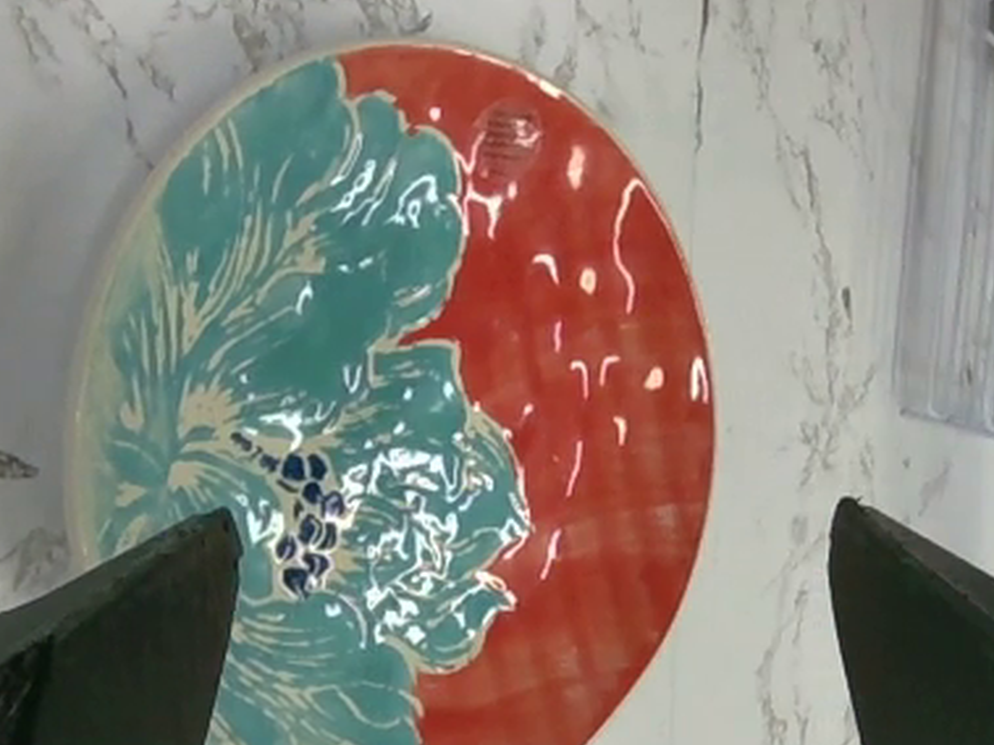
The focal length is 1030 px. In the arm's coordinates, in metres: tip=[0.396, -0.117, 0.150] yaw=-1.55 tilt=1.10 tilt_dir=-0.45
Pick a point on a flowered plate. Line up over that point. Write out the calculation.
Flowered plate: at (394, 321)
Spot straight below the gripper: (185, 500)
Offset right in the image ~ 0.062 m
Offset up in the image ~ 0.047 m
Image right, in the arm's axes = (cos(yaw), sin(yaw)) = (cos(-1.55), sin(-1.55)) = (0.021, -1.000)
Image up, in the arm's axes = (-sin(yaw), cos(yaw)) = (1.000, 0.021)
Move = offset right * image right + offset up * image up = 0.062 * (0.021, -1.000) + 0.047 * (1.000, 0.021) = (0.048, -0.061) m
New position = tip + move = (0.396, -0.117) + (0.048, -0.061) = (0.444, -0.178) m
Length of the move = sqrt(0.048**2 + (-0.061)**2) = 0.078 m
Lined up to begin with (within 0.02 m)? 0.078 >= 0.02, so no
